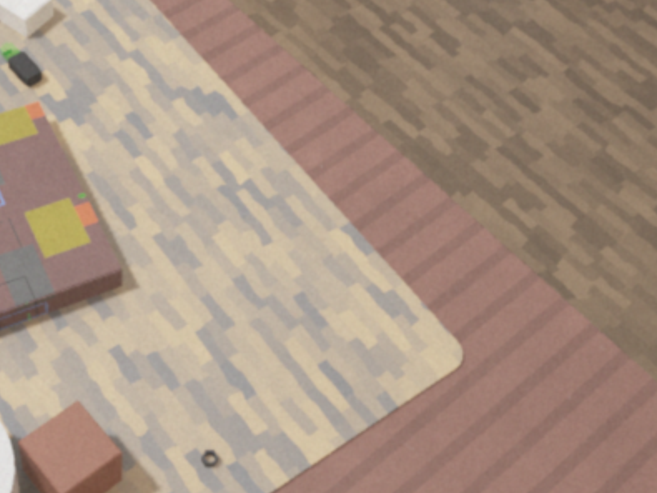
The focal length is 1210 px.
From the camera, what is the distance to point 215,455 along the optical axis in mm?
768

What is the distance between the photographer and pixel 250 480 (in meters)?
0.768

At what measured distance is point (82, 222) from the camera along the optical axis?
32.65 inches

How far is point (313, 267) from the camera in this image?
0.863m

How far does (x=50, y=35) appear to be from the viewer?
3.114ft

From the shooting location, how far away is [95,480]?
0.720 metres

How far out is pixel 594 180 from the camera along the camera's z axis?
204.2 cm

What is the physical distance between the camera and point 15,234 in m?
0.816
